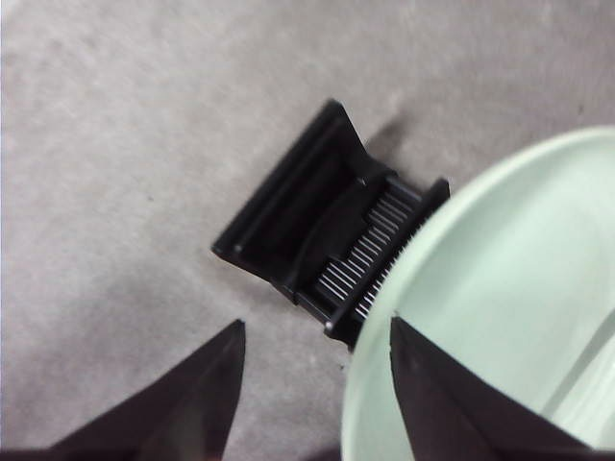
A puck slides from the green plate at (500,289) horizontally toward the right border of the image. Will it go over the image's central vertical line? no
Would the NumPy slice img[:, :img.shape[1] // 2] include the part of the green plate at (500,289)? no
